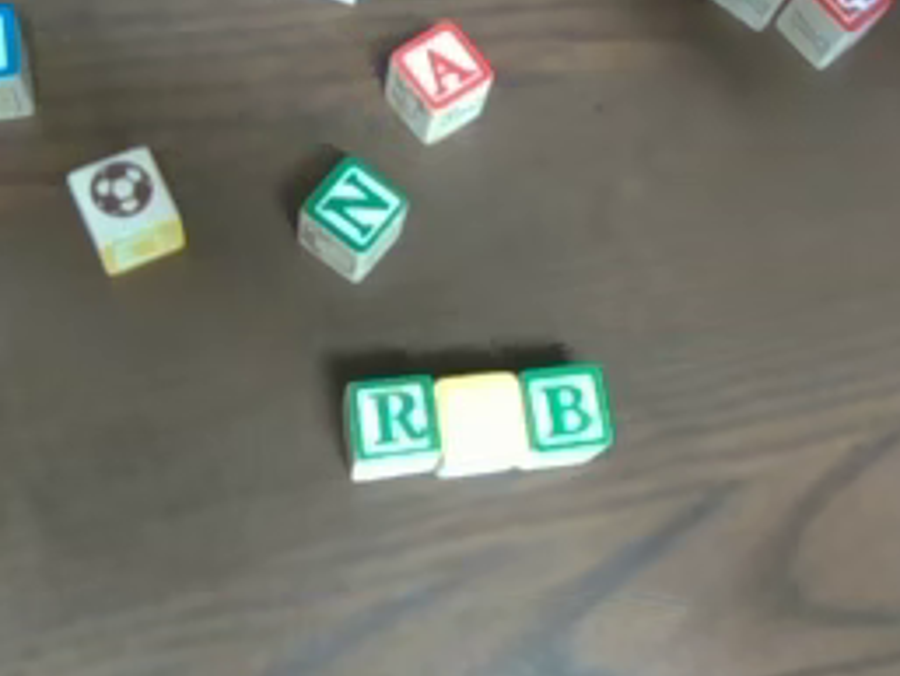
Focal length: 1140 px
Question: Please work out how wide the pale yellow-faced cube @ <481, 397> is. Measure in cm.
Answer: 3.1 cm

